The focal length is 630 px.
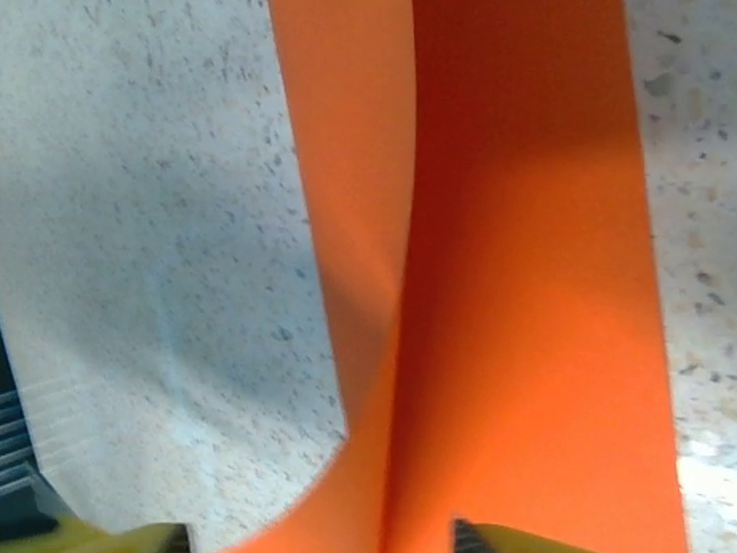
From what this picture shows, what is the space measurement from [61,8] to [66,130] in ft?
0.202

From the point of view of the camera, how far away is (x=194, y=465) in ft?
0.992

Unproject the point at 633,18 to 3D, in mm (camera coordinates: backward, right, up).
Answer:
(-110, 43, 42)

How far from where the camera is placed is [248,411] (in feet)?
0.803

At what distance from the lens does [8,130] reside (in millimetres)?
408

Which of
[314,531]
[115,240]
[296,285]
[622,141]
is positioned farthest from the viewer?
[115,240]

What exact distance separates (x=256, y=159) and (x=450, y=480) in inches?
4.47

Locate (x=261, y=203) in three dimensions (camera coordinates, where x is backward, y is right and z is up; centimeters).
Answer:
(-20.4, -3.5, 2.4)

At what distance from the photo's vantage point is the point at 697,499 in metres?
0.119

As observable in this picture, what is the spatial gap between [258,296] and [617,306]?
0.424ft

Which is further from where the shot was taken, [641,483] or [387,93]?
[387,93]

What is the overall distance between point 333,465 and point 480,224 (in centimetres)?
10.6

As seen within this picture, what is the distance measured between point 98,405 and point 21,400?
30.0 cm

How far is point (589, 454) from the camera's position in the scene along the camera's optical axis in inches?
5.26

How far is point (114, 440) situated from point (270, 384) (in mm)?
232

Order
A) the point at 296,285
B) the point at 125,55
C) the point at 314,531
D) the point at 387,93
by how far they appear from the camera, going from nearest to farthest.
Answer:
the point at 387,93, the point at 296,285, the point at 314,531, the point at 125,55

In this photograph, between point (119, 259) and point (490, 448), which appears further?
point (119, 259)

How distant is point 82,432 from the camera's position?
463 millimetres

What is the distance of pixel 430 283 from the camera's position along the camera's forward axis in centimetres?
15.7

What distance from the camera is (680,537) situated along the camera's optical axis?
0.403ft

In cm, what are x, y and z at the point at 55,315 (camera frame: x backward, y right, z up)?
(-43.7, -22.9, -2.8)

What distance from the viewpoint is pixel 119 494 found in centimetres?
42.5

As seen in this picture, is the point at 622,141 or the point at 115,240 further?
the point at 115,240
